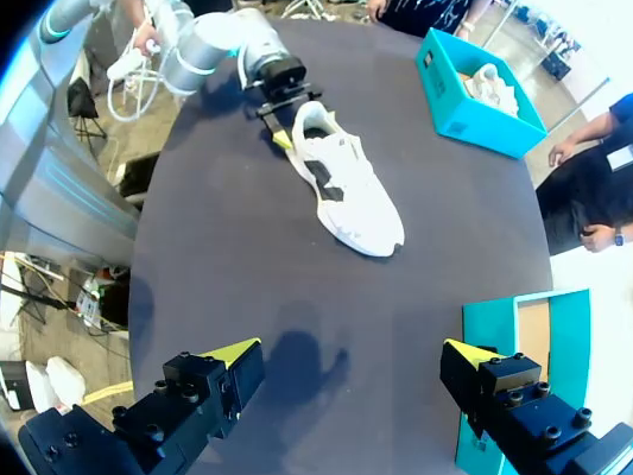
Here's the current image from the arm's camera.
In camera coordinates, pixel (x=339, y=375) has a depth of 36.2 cm.
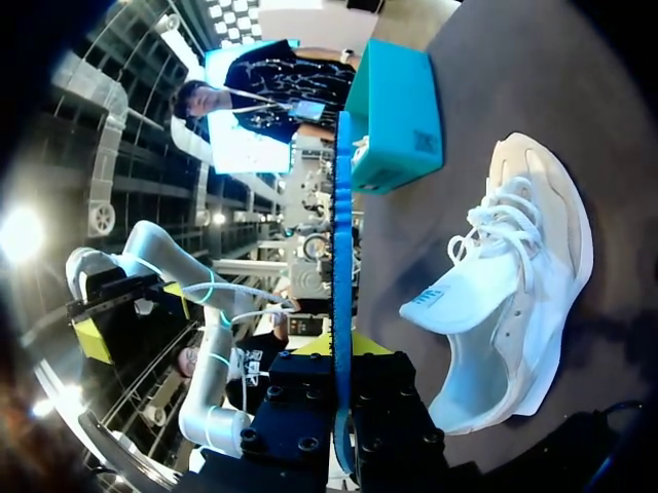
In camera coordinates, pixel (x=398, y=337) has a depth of 50.8 cm.
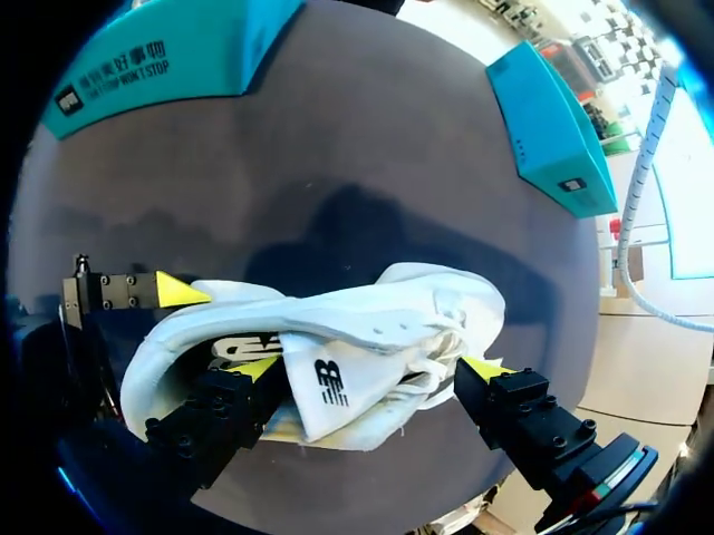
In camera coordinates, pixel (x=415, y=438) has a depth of 22.3 cm.
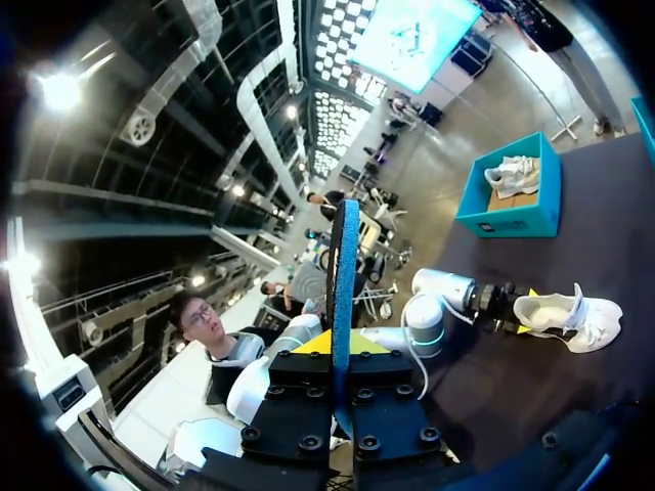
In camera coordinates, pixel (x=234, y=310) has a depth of 475.4 cm.
